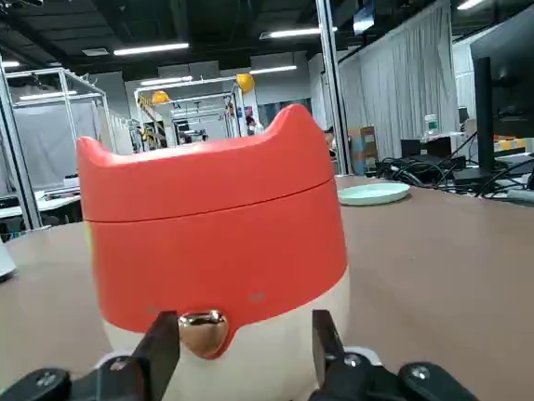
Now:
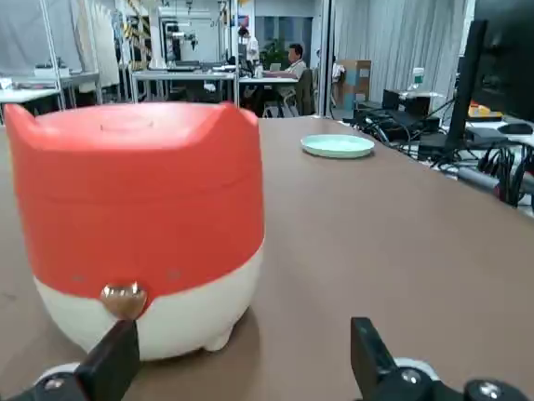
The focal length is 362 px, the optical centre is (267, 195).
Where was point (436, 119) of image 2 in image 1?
[461, 157]
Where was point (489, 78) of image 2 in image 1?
[506, 109]
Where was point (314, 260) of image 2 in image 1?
[394, 294]
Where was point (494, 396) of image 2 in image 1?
on the gripper
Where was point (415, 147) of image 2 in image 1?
[450, 183]
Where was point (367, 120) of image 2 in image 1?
[393, 168]
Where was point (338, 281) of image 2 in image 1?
[429, 309]
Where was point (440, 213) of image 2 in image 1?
[509, 232]
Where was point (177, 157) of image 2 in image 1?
[271, 154]
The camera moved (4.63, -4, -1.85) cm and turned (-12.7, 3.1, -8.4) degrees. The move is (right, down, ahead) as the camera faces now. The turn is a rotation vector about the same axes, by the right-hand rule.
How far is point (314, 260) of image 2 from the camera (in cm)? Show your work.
In image 1: (394, 294)
Lens distortion: small
With the camera's turn undone = (394, 294) rotated by (12.7, -3.1, 8.4) degrees = (359, 226)
Shift in x = 359 - 314 = 45 px
Pixels from centre = 359 - 267 = 92 px
Depth = (focal length * move right - pixels from centre * move ahead) / shift = (362 * 4.63 - 92 * (-1.85)) / 45 = (1676.06 - (-170.2)) / 45 = 1846.26 / 45 = 41.0 cm
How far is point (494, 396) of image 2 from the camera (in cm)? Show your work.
In image 1: it moves with the camera, so can't triangulate
Depth ≈ 8.6 cm
